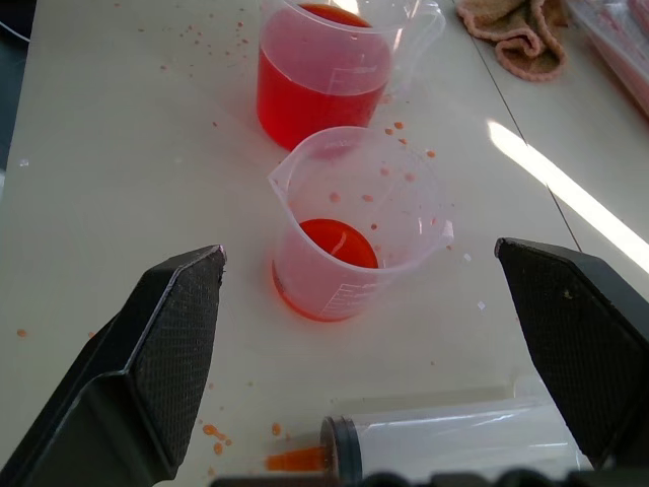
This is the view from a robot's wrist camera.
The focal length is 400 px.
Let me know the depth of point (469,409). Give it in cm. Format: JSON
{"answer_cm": 22.3}
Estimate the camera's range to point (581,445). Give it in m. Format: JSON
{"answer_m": 0.072}
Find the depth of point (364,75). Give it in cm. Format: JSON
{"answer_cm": 24.2}
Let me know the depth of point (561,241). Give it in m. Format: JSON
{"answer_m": 0.322}
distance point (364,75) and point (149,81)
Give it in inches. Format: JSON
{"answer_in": 6.4}
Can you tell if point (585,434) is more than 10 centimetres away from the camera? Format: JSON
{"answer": false}
